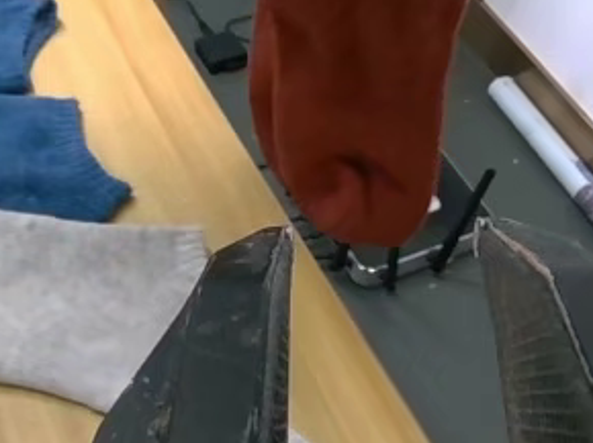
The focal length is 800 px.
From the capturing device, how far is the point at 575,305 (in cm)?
7.3

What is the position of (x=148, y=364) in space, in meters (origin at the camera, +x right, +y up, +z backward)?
(-0.014, -0.013, -0.076)

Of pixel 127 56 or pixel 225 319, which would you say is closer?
pixel 225 319

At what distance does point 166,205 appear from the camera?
0.40 meters

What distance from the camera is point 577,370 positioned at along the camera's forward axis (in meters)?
0.07

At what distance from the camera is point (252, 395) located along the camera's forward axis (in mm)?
68

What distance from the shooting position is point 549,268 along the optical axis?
0.08 meters

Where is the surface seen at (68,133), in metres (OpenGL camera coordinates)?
(-0.119, 0.046, -0.418)

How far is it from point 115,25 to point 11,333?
0.749ft

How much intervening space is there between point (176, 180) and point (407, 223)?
0.12m

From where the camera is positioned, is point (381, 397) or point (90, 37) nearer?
point (381, 397)

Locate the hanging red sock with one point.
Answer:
(348, 74)

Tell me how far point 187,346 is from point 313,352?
282mm

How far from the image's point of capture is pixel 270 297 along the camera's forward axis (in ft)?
0.26

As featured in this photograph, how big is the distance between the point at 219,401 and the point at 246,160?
0.36 metres

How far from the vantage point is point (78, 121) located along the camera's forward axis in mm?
427

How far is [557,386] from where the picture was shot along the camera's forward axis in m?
0.07

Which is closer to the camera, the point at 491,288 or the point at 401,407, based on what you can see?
the point at 491,288
